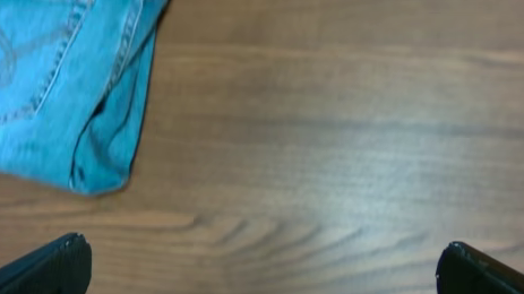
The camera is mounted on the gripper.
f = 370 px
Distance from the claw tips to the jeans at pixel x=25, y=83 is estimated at 0.32 meters.
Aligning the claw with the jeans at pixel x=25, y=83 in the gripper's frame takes 0.21 meters left and 0.04 meters down.
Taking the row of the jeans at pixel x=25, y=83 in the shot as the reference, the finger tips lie below it.
